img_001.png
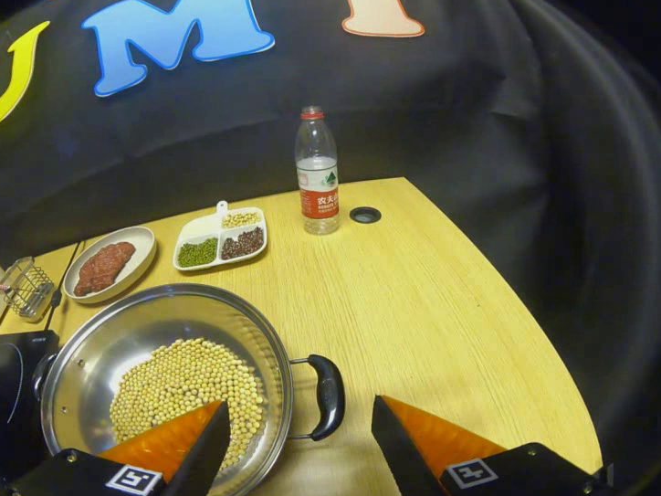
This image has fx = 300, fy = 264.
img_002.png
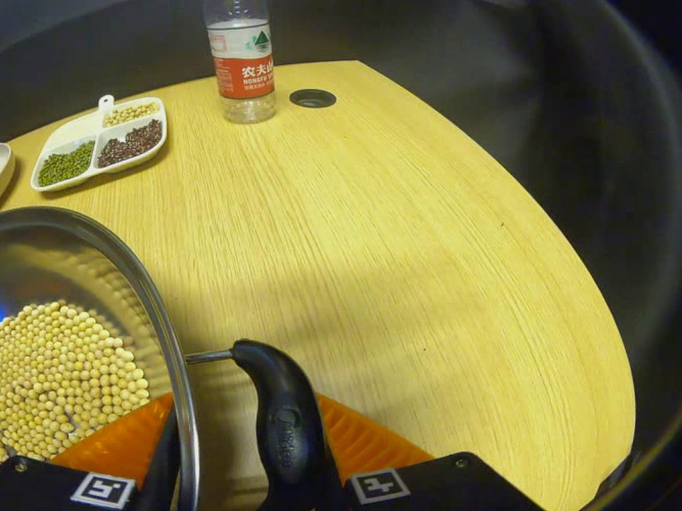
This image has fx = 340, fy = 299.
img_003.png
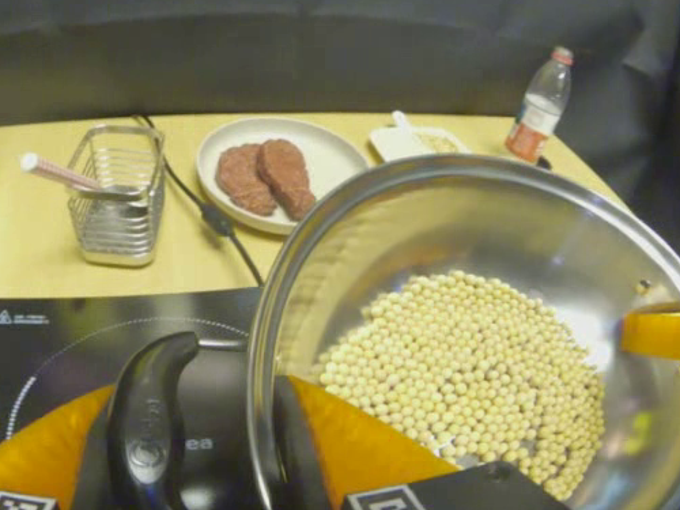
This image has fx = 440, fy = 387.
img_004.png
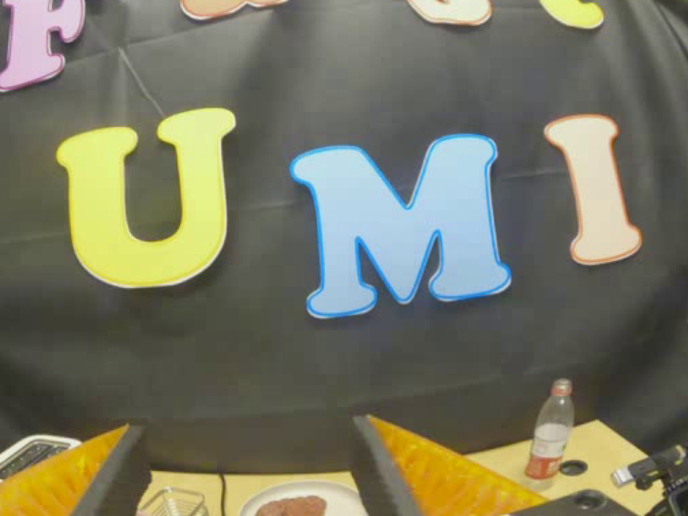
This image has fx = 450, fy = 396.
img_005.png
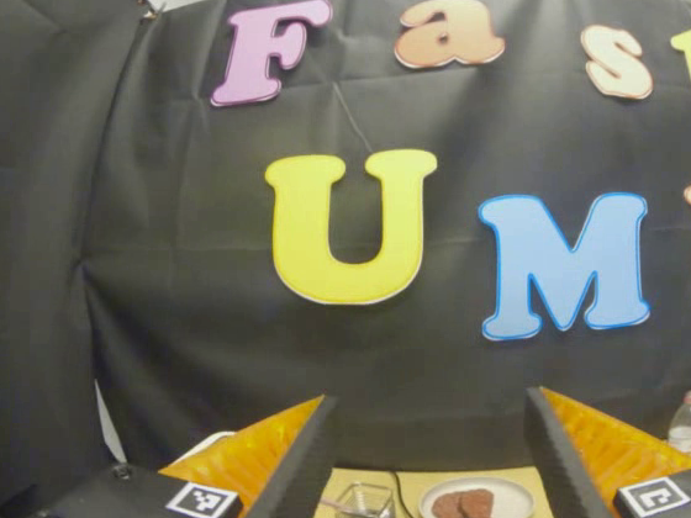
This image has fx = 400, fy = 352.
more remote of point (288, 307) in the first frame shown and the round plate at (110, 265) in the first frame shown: the round plate at (110, 265) in the first frame shown
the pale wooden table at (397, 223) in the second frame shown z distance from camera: 24.4 cm
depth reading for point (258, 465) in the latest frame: 10.4 cm
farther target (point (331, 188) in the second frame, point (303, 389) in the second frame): point (331, 188) in the second frame
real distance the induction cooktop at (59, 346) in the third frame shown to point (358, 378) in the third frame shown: 21.1 cm
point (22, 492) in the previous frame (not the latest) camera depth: 7.8 cm
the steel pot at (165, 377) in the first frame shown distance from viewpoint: 26.0 cm
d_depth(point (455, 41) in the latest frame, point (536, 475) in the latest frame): 15.3 cm
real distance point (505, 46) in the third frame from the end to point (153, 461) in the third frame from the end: 86.8 cm
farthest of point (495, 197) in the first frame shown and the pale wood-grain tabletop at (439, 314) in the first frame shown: point (495, 197) in the first frame shown
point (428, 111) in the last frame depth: 83.4 cm
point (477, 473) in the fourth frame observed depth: 11.1 cm
